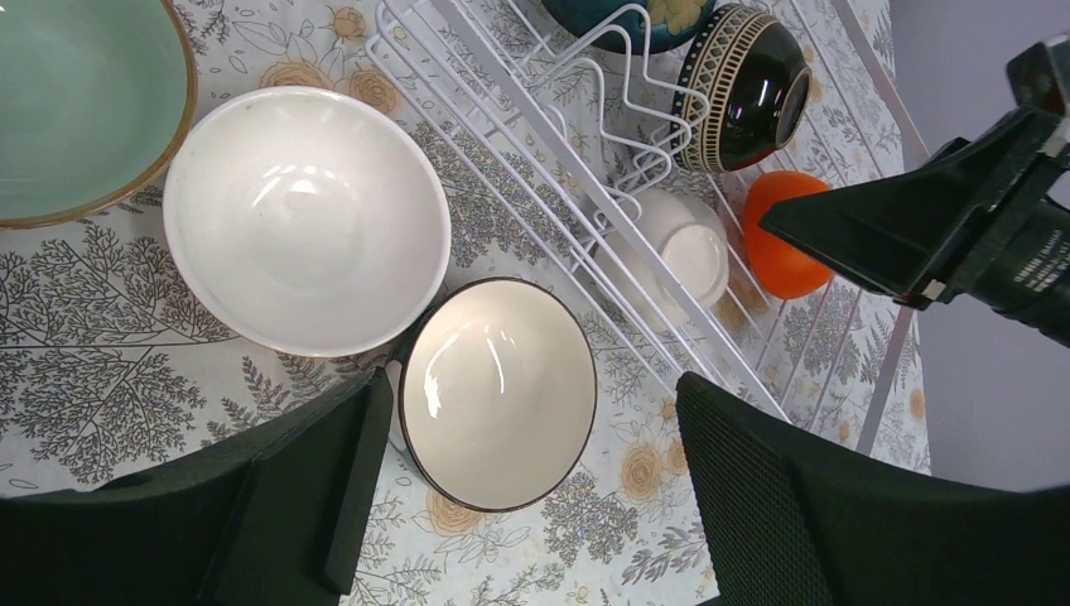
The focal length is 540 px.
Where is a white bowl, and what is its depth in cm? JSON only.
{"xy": [305, 213], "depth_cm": 27.1}
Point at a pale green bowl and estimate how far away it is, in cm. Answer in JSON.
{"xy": [99, 70], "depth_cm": 22.6}
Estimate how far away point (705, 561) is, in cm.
42.7
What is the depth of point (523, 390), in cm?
32.6
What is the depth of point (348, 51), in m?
0.302
